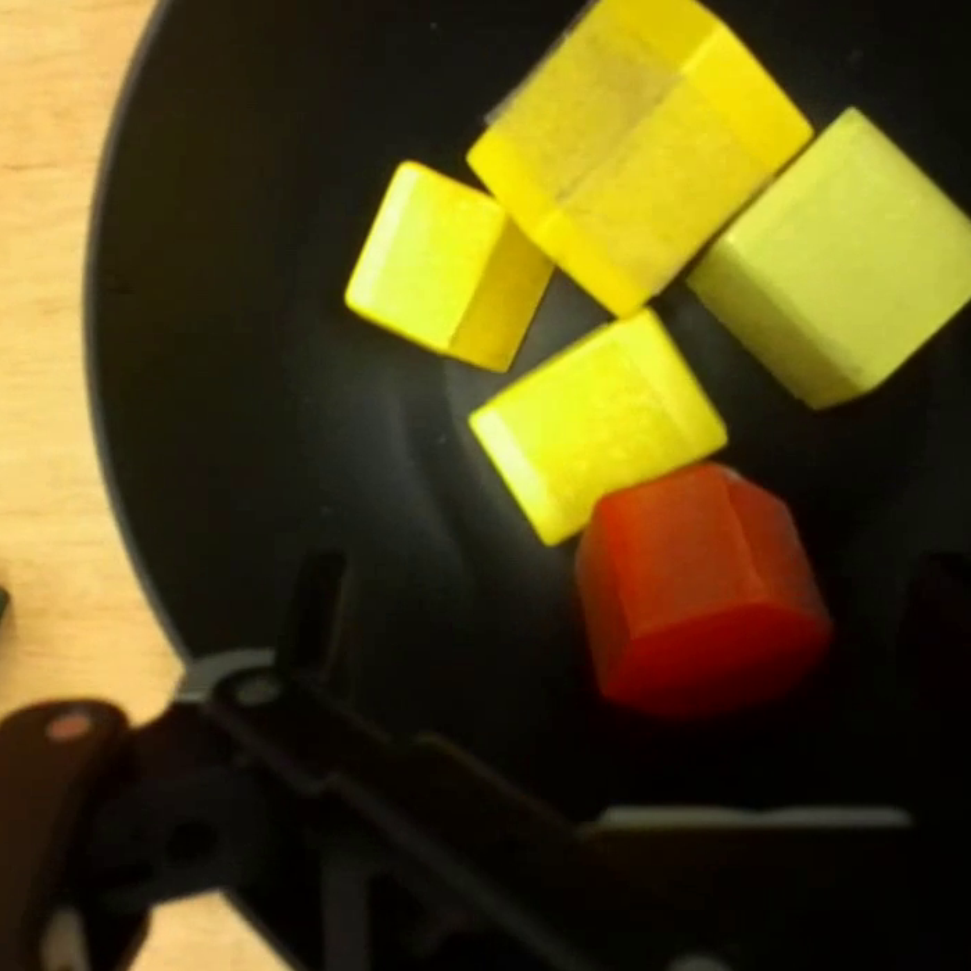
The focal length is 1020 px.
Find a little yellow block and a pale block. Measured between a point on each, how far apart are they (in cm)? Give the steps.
Little yellow block: pixel (432, 262), depth ≈ 17.3 cm
Pale block: pixel (856, 262), depth ≈ 15.7 cm
Gap in the image plane ≈ 6.6 cm
Depth gap = 17.3 - 15.7 = 1.6 cm
Distance = √(gap in the image plane² + depth gap²) = √(6.6² + 1.6²) = 6.8 cm
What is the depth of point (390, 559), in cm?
18.3
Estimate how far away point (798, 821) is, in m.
0.097
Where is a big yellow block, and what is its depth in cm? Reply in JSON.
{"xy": [638, 154], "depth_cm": 15.7}
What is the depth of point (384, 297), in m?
0.175
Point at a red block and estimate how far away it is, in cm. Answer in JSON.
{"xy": [702, 598], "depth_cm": 15.0}
